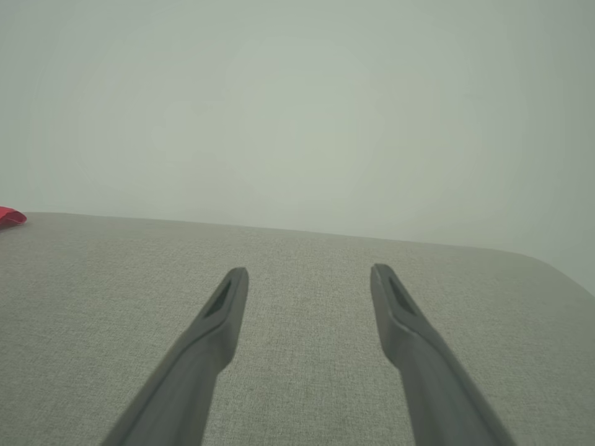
Quick one: point column 267, row 211 or point column 486, row 284, which is farther out from the camera? Reply in plain English. That's point column 267, row 211.
Point column 370, row 249 closer than point column 413, row 334? (Y/N) N
I want to know how far point column 25, row 284 is from point column 267, row 211. Reply in plain English. Looks like 45.7 centimeters.
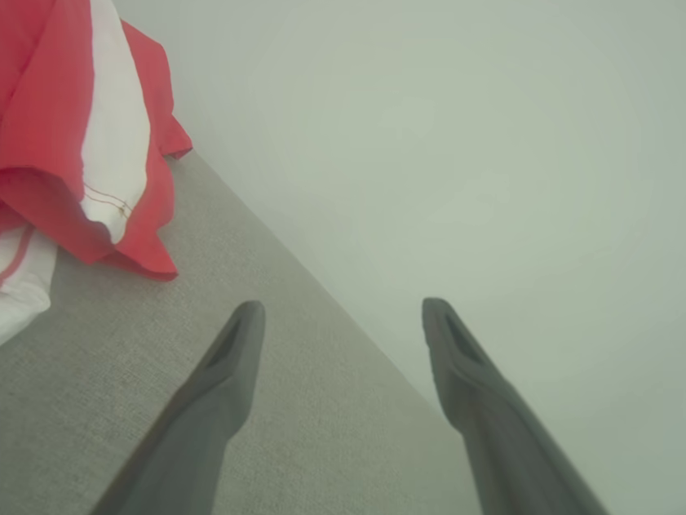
Quick one: point column 117, row 111 or point column 357, row 202, which is farther out from the camera? Reply in plain English. That's point column 357, row 202.
Point column 23, row 284 closer than point column 92, row 6? (Y/N) Y
I want to know how far point column 505, row 188 is from point column 23, row 284. Reply in plain English. Looks like 66.1 centimeters.
